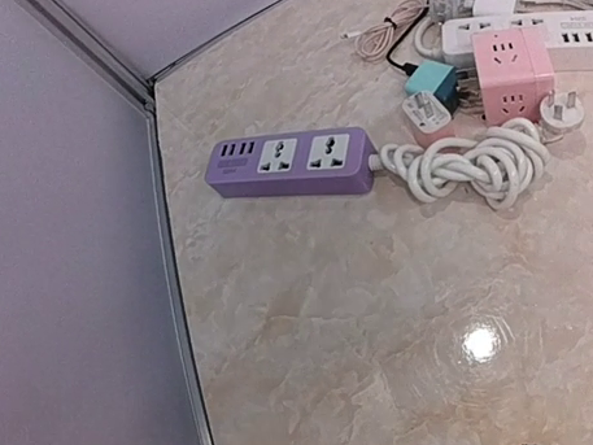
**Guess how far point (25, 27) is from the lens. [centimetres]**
Somewhere near 44.3 centimetres.

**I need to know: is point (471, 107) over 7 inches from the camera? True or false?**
True.

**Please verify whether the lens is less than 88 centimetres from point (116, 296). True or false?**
True.

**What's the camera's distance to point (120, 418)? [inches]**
Looks like 12.7 inches.

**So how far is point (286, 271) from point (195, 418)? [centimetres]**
My estimate is 16.0 centimetres.

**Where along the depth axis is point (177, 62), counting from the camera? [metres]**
The camera is 0.629 metres from point (177, 62).

